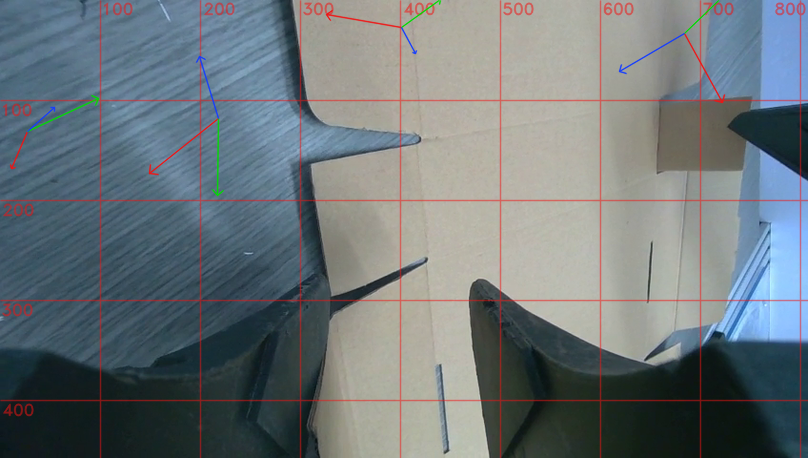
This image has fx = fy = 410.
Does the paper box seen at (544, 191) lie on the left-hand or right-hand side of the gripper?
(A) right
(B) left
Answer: A
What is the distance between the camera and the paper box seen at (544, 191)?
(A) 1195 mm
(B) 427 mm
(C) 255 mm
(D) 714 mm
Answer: C
